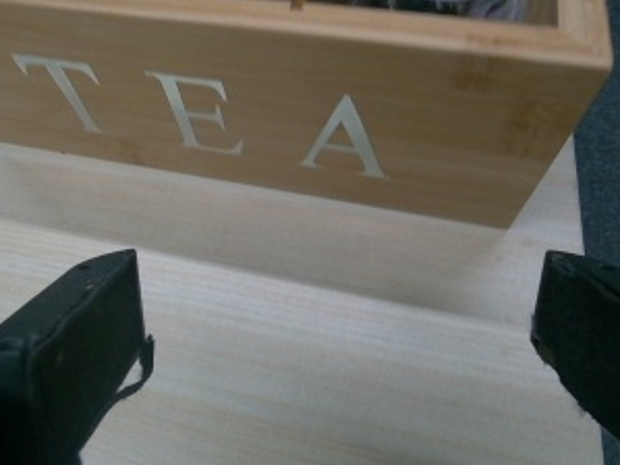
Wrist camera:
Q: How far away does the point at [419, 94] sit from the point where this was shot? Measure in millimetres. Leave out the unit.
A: 127
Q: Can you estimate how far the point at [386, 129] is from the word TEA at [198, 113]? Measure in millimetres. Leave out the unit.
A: 65
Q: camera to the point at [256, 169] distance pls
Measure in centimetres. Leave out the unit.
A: 17.7
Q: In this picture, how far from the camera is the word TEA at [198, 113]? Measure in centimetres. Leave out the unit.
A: 15.7
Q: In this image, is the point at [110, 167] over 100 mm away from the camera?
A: Yes
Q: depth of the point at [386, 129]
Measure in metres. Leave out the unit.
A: 0.142
